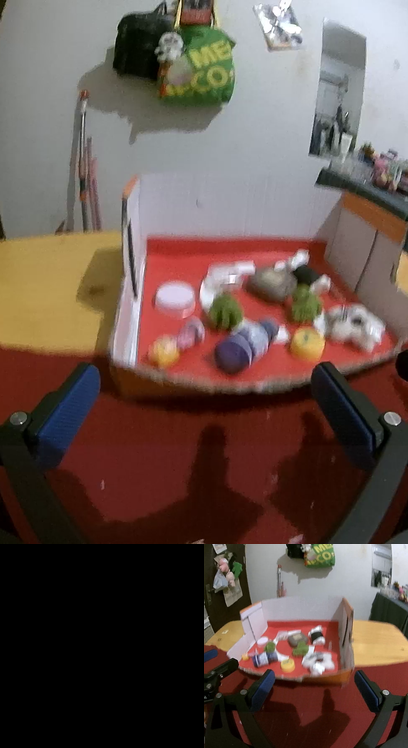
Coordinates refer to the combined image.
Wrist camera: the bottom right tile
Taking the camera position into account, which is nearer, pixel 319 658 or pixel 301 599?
pixel 319 658

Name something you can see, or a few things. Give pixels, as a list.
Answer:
- green printed shopping bag (320, 553)

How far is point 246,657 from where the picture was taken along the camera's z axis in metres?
0.206

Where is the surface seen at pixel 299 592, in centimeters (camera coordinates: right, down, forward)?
(-9.0, -63.5, 110.4)

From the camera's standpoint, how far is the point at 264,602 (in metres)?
0.261

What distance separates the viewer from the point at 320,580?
1.009 metres

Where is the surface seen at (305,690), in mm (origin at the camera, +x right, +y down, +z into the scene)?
(-1, 71, 152)

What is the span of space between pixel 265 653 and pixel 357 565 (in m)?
1.289

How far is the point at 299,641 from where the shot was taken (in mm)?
235

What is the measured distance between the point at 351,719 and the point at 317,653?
138 mm

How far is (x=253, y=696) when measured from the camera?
0.211 feet

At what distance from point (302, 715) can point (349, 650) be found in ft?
0.404

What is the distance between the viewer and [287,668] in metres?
0.180

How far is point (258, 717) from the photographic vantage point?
0.108m

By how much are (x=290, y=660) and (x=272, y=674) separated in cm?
9.3

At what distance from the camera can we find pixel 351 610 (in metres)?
0.140

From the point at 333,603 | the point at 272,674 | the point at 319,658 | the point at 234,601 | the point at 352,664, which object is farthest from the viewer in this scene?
the point at 234,601
